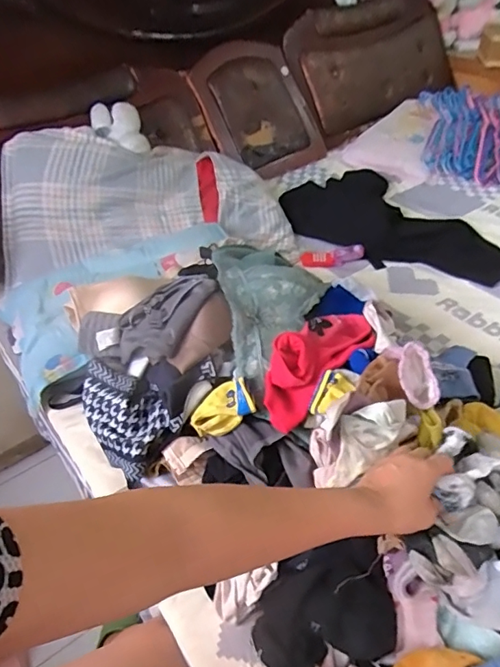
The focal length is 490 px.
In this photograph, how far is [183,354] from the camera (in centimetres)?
68.5

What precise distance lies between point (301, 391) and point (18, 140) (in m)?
0.917

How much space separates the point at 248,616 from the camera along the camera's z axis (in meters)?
0.567

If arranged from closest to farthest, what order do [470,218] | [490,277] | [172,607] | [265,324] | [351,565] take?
[351,565] → [172,607] → [265,324] → [490,277] → [470,218]

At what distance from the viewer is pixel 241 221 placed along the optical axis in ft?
3.986

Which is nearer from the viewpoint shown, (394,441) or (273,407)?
(394,441)

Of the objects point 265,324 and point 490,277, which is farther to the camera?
point 490,277

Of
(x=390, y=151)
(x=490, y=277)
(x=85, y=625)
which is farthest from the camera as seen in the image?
(x=390, y=151)

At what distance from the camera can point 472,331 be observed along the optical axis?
96.3 cm

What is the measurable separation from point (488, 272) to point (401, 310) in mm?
234

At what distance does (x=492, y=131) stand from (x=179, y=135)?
2.851 feet

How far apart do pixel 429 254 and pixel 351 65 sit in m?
0.835

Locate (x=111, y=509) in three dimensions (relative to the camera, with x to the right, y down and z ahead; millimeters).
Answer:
(-95, 122, 322)

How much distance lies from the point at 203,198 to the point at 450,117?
811 millimetres

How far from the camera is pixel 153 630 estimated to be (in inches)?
22.93

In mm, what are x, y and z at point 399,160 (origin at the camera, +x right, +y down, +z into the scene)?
(427, -483, 1475)

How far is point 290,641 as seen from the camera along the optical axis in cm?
50.1

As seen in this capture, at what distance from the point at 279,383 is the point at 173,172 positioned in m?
0.759

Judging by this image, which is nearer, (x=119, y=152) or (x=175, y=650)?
(x=175, y=650)

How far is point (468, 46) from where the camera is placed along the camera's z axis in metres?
1.899

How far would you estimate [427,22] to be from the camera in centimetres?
180.0

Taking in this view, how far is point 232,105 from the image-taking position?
143.9 centimetres

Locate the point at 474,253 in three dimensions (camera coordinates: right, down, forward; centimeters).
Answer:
(51.3, -17.6, 115.6)
